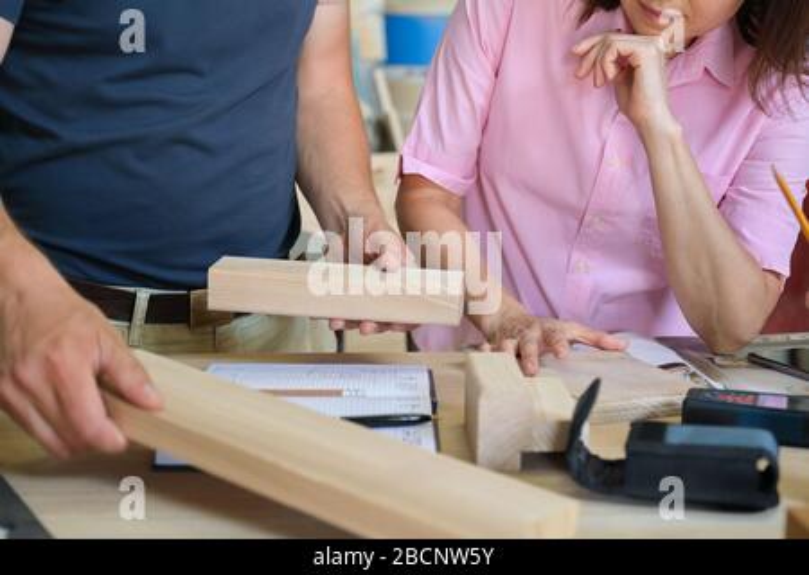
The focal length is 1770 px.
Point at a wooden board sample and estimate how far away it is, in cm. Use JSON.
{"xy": [333, 464], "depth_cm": 132.7}
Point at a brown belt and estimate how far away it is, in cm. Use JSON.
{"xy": [155, 309], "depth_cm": 176.3}
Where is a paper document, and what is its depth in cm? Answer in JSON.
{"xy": [342, 392], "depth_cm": 155.7}
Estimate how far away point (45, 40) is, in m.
1.663
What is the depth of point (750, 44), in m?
1.855
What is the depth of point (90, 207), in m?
1.734
